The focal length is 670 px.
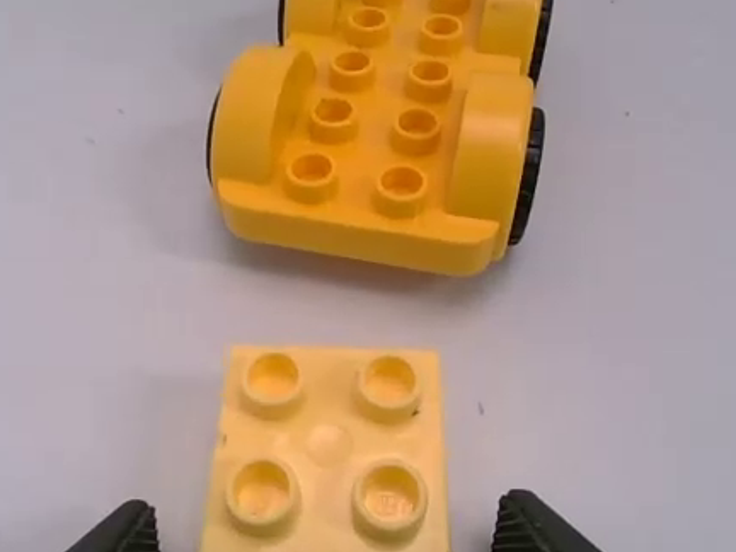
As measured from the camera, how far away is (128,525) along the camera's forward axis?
79mm

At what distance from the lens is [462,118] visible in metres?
0.12

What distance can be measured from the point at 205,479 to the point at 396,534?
4.0 cm

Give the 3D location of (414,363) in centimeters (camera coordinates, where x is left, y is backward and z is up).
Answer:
(-0.7, -9.8, -1.3)

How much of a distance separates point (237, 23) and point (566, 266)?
0.378 ft

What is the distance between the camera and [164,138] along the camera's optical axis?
0.521 feet

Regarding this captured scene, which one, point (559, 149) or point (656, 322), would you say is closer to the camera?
point (656, 322)

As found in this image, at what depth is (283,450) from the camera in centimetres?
9.2

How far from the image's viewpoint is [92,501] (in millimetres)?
106

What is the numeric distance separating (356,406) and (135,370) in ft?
0.16

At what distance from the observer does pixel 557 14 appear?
7.49 inches

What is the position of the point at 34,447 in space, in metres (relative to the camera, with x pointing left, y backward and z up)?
(0.058, -0.112, -0.030)

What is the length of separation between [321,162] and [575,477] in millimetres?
70

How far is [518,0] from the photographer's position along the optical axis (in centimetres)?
14.4

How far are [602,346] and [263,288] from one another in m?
0.07

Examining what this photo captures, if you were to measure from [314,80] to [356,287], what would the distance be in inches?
1.72

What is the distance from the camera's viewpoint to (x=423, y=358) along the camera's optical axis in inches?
3.98

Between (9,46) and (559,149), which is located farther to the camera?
(9,46)

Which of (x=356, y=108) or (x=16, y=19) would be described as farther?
(x=16, y=19)

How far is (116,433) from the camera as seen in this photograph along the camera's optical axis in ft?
0.37

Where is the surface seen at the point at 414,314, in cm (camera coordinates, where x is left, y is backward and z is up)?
(-0.9, -13.0, -0.7)

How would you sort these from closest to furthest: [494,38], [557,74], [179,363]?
[179,363] → [494,38] → [557,74]

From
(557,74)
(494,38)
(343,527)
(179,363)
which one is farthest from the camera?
(557,74)
